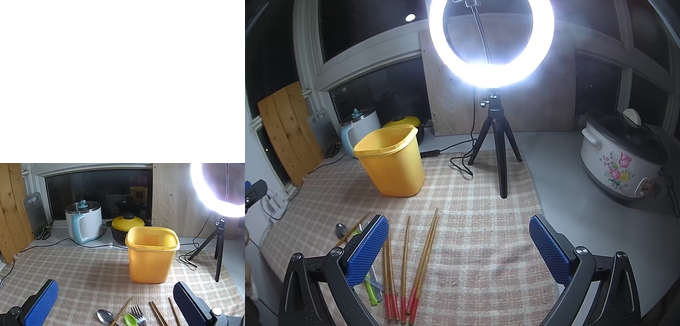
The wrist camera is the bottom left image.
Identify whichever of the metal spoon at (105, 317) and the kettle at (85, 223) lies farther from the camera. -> the kettle
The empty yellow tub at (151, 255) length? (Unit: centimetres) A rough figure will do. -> 17 centimetres
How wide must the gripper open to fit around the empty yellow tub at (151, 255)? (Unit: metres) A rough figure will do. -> 0.12 metres
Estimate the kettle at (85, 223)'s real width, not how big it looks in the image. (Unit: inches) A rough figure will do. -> 6 inches
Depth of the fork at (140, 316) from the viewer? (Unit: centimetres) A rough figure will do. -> 31 centimetres
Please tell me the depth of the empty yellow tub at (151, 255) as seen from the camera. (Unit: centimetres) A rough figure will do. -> 34 centimetres
